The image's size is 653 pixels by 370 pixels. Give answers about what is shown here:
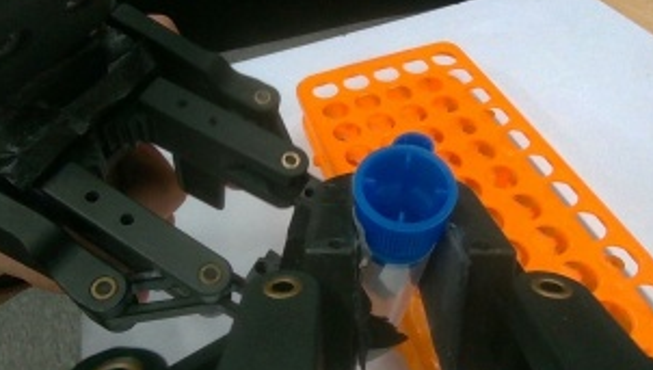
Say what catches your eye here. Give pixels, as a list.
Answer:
- blue cap (405,200)

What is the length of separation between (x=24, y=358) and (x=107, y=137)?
113.4cm

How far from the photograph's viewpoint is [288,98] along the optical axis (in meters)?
0.392

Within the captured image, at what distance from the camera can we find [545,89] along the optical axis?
0.375 metres

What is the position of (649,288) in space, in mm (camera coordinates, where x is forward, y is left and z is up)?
(257, -183, -59)

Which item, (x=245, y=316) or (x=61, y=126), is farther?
(x=61, y=126)

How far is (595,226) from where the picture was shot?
0.284 meters

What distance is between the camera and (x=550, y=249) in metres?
0.227

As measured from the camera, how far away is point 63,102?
0.402ft

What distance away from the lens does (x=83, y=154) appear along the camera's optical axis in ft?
0.410

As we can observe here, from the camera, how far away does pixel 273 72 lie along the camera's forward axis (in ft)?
1.367

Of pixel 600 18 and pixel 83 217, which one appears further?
pixel 600 18

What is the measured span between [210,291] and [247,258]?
192 millimetres

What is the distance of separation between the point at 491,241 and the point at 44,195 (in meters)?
0.100

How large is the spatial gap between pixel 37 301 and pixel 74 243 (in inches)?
47.62

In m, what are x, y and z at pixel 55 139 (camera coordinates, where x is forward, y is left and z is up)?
(0.116, 0.066, 0.011)

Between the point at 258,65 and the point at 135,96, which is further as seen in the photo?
the point at 258,65

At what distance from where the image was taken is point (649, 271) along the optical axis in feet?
0.695
